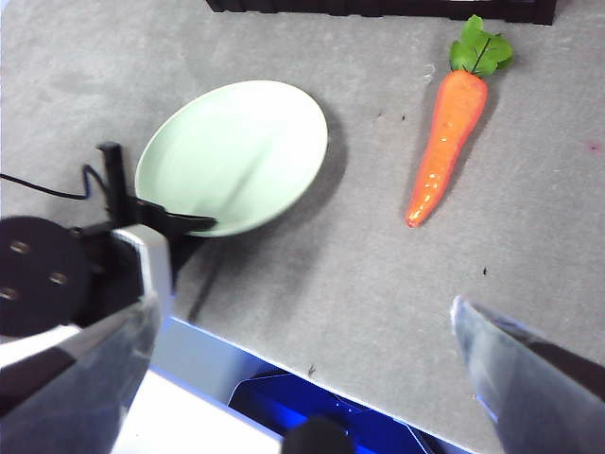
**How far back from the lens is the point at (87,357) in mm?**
92 millimetres

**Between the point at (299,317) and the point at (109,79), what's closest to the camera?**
the point at (299,317)

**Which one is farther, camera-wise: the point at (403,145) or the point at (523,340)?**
the point at (403,145)

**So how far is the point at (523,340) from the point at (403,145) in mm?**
317 millimetres

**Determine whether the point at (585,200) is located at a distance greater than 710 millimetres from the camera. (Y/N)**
N

